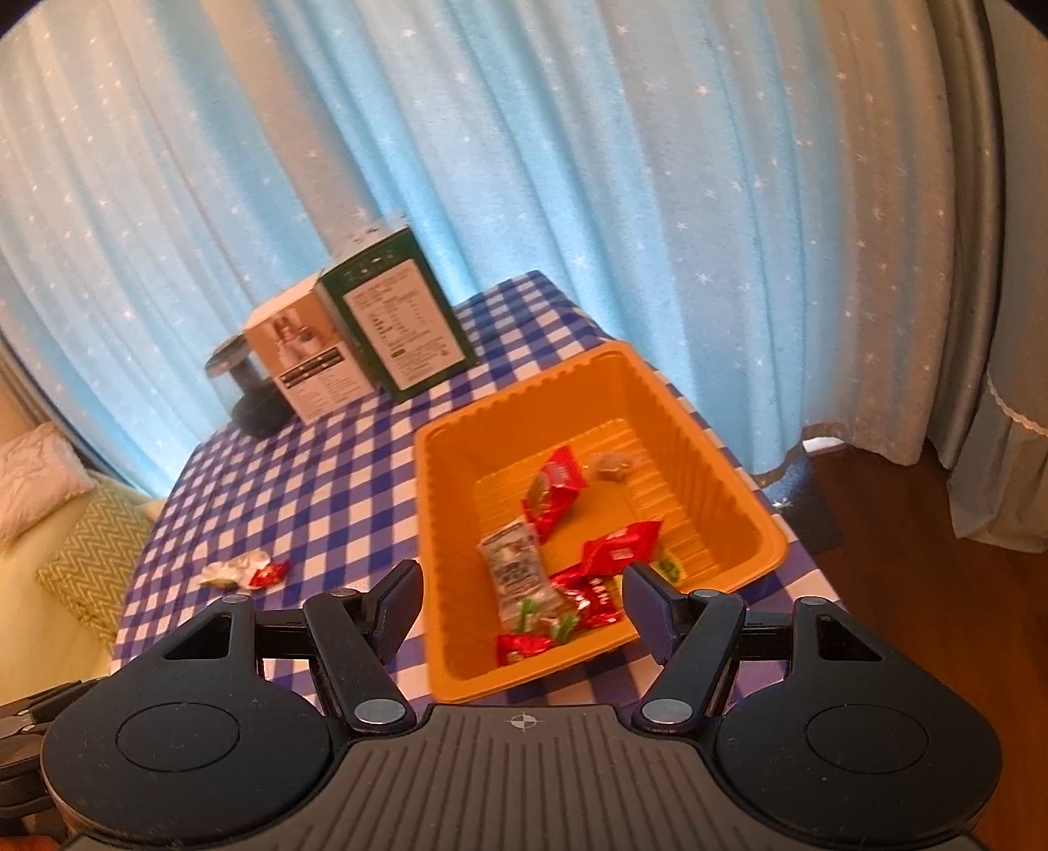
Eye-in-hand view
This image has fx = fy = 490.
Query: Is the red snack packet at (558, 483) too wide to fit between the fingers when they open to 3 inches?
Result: Nope
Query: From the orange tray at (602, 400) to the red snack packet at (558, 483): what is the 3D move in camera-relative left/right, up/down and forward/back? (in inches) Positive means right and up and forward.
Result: -1.8, -2.8, -3.2
